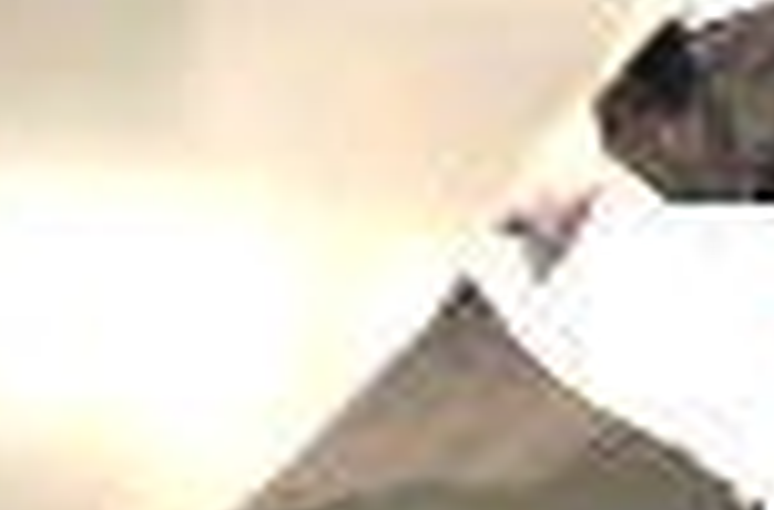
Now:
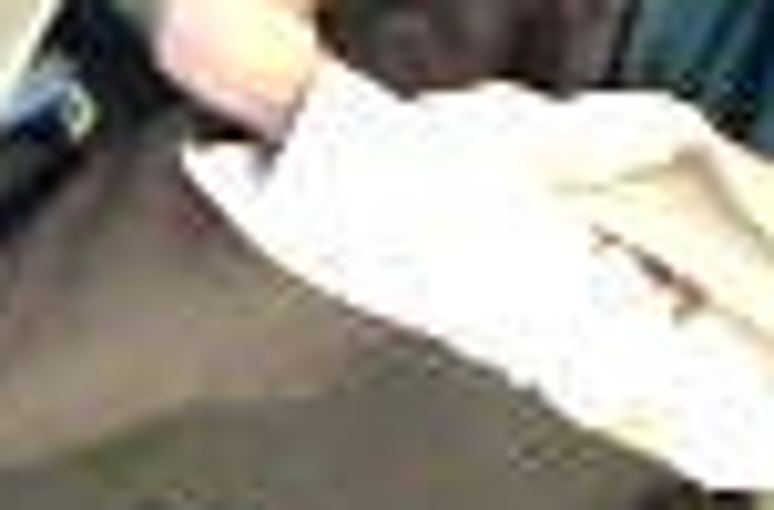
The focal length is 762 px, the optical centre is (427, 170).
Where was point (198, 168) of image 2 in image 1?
[472, 255]
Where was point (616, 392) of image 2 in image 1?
out of view
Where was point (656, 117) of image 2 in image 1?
out of view
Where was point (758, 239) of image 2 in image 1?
out of view
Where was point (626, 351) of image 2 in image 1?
out of view
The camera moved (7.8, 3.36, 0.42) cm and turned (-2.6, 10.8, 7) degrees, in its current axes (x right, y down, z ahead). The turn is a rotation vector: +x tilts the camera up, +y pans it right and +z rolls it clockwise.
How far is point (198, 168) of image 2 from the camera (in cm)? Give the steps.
Same point in image 1: (472, 255)
Lens distortion: small
Corrected for the turn = (472, 255) rotated by (2.6, -10.8, -7) degrees = (336, 223)
Shift in x = 336 - 198 = 138 px
Pixels from centre = 336 - 427 = -91 px
Depth = (focal length * move right - pixels from centre * move ahead) / shift = (762 * 7.8 - (-91) * 0.42) / 138 = (5943.6 - (-38.22)) / 138 = 5981.82 / 138 = 43.3 cm
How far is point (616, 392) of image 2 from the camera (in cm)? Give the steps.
Same point in image 1: out of view, so can't triangulate
Depth by eye: about 46.6 cm
